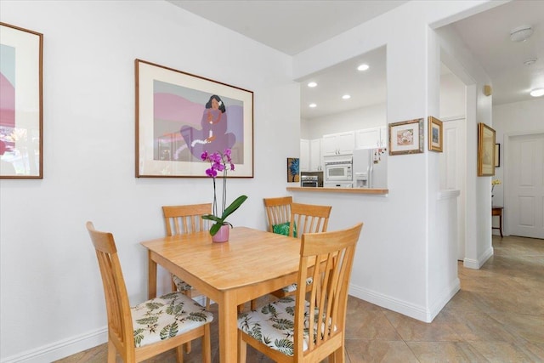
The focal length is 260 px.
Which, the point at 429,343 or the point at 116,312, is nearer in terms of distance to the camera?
the point at 116,312

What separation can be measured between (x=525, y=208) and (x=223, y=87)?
630 cm

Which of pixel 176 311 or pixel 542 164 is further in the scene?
pixel 542 164

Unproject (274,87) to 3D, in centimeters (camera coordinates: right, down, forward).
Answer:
(3, -110, 310)

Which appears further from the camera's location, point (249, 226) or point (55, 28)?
point (249, 226)

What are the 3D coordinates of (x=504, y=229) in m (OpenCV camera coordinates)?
(4.81, 0.98, 5.44)

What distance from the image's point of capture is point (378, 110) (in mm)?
5203

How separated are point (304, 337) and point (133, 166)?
1.70m

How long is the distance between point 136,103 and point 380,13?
7.51 feet

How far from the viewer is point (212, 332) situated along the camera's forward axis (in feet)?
6.65

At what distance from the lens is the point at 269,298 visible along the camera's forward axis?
8.34ft

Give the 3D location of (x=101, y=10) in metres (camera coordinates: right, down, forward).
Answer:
(-1.23, -1.23, 1.90)

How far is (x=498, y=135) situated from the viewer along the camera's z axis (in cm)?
545

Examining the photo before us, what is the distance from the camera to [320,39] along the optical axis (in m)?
2.89

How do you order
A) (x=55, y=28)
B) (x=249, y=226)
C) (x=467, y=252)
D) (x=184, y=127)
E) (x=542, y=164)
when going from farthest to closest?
(x=542, y=164) → (x=467, y=252) → (x=249, y=226) → (x=184, y=127) → (x=55, y=28)

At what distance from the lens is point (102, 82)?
1.90 metres

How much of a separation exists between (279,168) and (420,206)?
60.7 inches

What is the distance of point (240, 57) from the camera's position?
2.77 metres

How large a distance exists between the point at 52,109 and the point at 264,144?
6.09 ft

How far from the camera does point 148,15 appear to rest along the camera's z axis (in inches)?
83.9

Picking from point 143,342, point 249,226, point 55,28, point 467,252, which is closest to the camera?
point 143,342

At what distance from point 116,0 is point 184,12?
0.56 metres

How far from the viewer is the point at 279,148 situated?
3.15 meters
